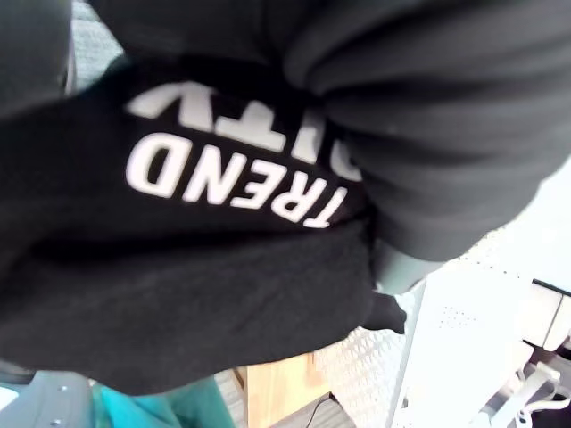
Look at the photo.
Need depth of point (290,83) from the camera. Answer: around 6.5cm
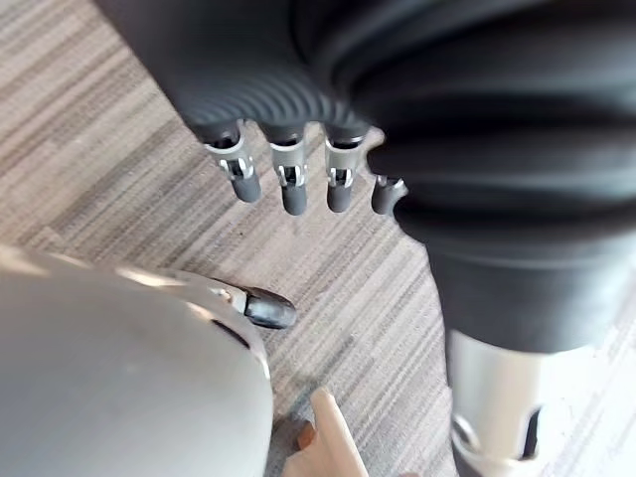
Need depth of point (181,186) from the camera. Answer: around 55.0cm
